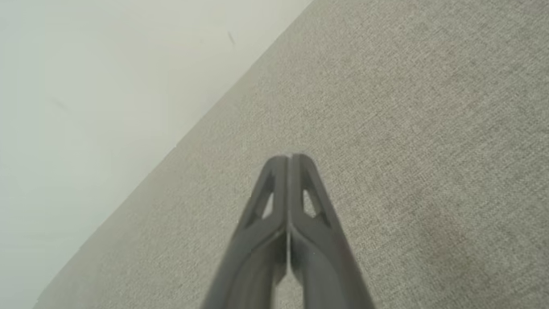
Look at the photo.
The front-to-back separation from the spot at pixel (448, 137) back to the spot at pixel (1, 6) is 0.395 metres.
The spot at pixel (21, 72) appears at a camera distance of 0.623 metres.
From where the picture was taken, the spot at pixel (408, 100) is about 0.204 metres away.
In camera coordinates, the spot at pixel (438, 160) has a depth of 0.170 metres.
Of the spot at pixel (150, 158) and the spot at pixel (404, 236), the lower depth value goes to the spot at pixel (404, 236).
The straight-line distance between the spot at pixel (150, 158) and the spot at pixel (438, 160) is 0.621 metres.
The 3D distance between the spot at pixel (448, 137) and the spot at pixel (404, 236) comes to 0.049 metres.
